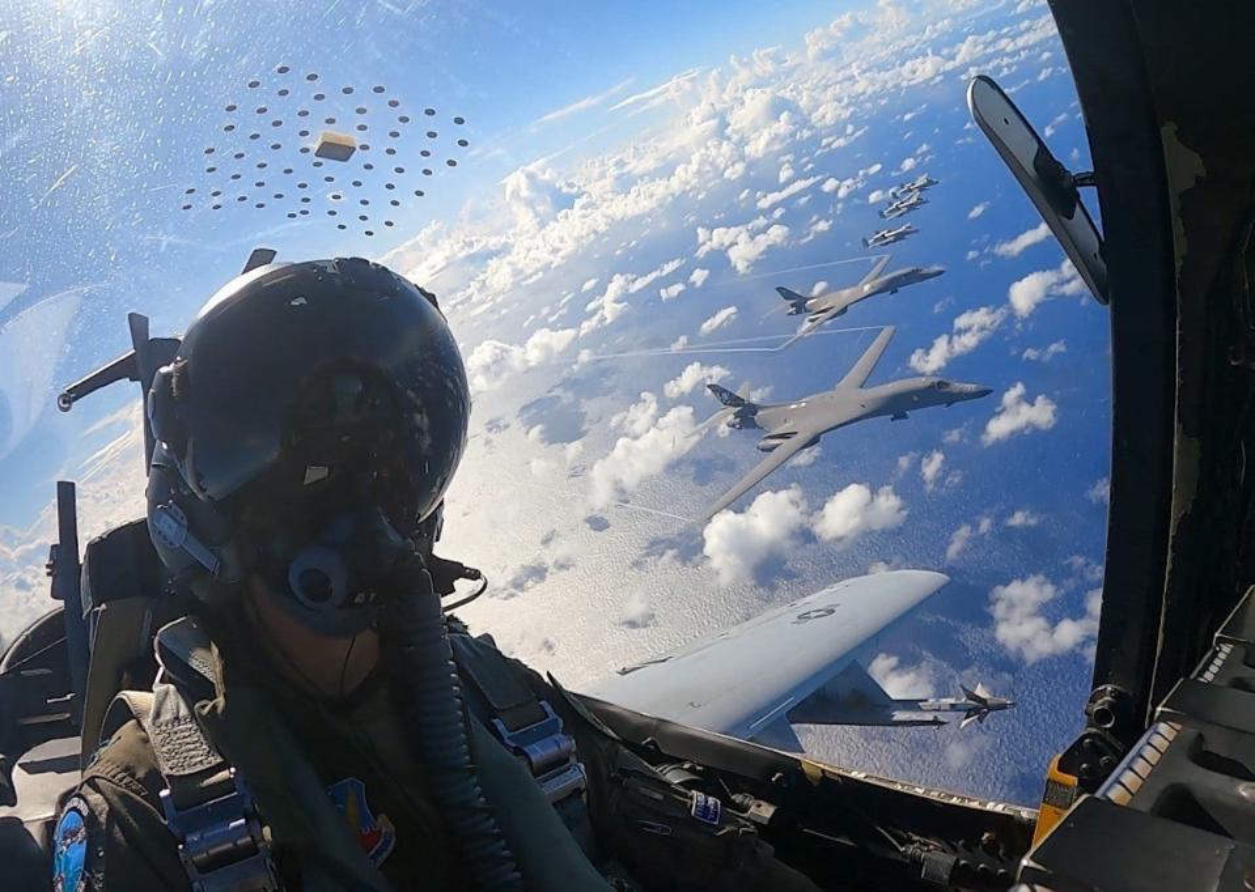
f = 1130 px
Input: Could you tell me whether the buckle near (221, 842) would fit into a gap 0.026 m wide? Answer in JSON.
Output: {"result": false}
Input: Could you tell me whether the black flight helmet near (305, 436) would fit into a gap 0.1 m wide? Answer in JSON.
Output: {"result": false}
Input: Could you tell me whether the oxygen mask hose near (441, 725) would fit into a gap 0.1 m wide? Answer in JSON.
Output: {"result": true}
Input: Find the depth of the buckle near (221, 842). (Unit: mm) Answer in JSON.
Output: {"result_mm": 747}
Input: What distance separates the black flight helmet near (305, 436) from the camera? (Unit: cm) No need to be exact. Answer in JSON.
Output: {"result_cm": 87}
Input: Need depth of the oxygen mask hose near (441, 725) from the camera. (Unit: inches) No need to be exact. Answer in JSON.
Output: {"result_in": 36}
